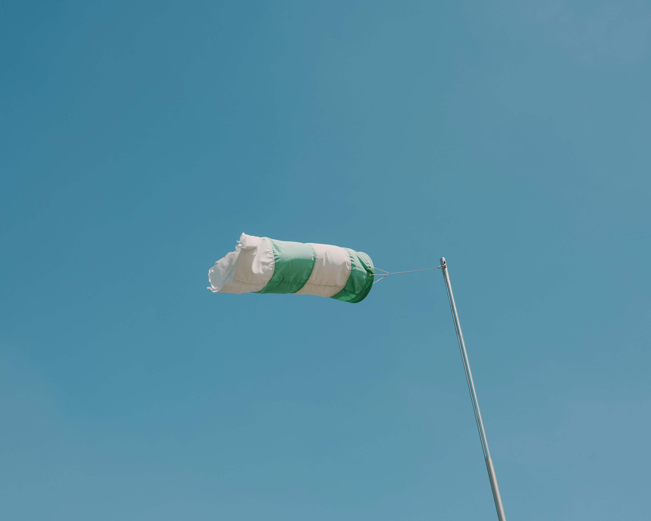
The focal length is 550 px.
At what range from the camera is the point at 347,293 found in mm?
17516

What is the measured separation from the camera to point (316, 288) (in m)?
16.8

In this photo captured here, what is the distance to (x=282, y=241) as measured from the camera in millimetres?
16156

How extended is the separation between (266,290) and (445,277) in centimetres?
535

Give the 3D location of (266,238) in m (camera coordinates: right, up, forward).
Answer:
(-1.69, 0.62, 15.62)

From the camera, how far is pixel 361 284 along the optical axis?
17.4 m

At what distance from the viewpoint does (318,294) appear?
672 inches

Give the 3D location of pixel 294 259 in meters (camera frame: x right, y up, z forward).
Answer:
(-0.89, 0.03, 15.88)

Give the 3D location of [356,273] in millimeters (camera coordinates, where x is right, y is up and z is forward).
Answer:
(963, -419, 17203)

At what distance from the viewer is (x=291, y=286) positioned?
16172 millimetres

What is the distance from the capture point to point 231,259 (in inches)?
604

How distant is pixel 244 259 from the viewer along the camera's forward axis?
15.0 m

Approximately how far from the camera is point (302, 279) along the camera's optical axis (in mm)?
16281

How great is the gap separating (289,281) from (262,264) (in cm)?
120
